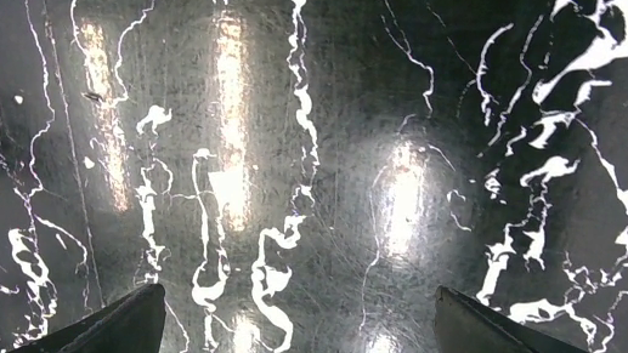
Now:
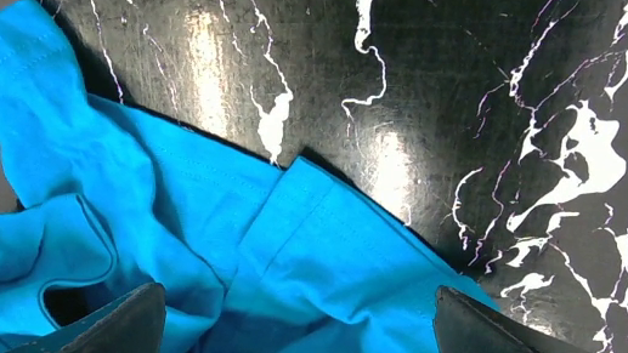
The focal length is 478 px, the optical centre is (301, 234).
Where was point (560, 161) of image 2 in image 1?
[595, 18]
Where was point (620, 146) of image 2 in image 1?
out of view
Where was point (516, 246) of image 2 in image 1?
[541, 123]
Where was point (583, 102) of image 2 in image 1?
out of view
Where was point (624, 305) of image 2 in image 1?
out of view
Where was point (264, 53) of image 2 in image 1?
out of view
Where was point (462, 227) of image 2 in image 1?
[485, 97]
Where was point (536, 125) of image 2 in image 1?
out of view
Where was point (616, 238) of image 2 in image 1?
out of view
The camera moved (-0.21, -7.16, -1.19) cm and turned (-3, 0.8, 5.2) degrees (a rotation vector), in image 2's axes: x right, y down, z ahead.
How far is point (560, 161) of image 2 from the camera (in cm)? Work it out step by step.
Same point in image 1: (595, 18)
Lens distortion: small
Corrected for the turn = (595, 18) rotated by (3, -0.8, -5.2) degrees = (571, -37)
Parallax in y = -37 - 161 = -198 px
Pixels from centre = -37 - 234 = -271 px
Depth = (focal length * move down - pixels from centre * move ahead) / parallax = (478 * (-7.16) - (-271) * (-1.19)) / (-198) = (-3422.48 - 322.49) / (-198) = -3744.97 / (-198) = 18.9 cm
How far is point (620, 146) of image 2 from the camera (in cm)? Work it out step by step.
Same point in image 1: out of view, so can't triangulate
Depth by eye ≈ 17.8 cm
